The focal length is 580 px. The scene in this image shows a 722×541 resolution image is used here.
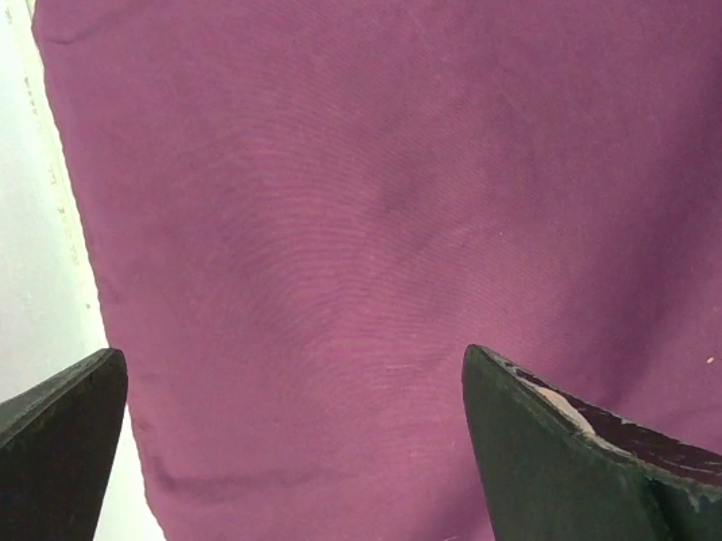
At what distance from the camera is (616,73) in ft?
0.829

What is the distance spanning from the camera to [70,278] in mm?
426

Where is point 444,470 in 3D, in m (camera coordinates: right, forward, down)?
(0.042, 0.304, 0.103)

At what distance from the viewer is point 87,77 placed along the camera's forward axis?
346 mm

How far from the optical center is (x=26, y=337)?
1.254 feet

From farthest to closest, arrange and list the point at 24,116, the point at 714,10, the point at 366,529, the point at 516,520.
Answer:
the point at 24,116 > the point at 366,529 > the point at 714,10 > the point at 516,520

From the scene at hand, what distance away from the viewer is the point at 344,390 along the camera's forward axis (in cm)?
31.7

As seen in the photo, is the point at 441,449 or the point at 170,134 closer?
the point at 441,449

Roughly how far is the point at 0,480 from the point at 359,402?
0.800ft

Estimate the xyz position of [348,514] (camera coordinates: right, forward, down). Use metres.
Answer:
(-0.007, 0.328, 0.139)

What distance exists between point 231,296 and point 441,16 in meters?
0.182

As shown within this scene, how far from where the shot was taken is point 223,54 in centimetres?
31.2

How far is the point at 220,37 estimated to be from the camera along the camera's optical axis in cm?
31.1

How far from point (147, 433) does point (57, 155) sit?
0.218 metres

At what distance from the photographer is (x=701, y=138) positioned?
0.806 feet

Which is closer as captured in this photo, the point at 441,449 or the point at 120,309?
the point at 441,449

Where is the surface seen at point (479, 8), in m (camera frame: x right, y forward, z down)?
(0.051, 0.266, -0.115)

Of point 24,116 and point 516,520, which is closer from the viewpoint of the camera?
point 516,520

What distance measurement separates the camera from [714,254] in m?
0.250

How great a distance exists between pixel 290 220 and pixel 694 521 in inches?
10.44

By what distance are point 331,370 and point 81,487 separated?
211 millimetres

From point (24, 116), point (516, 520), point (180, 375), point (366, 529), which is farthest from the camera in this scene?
point (24, 116)

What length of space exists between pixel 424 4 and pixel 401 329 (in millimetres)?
154
